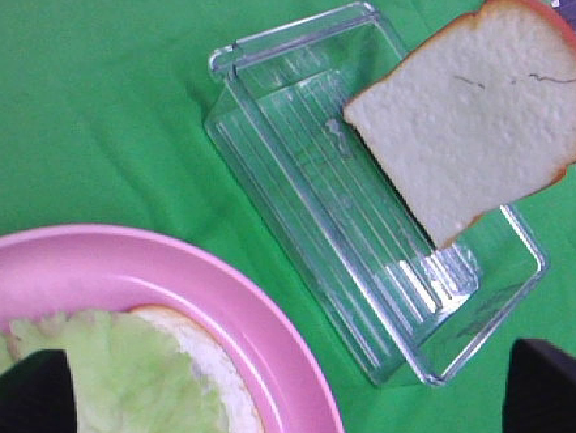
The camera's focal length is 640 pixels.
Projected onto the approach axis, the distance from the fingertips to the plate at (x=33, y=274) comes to 0.135 meters.
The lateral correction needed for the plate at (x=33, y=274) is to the left.
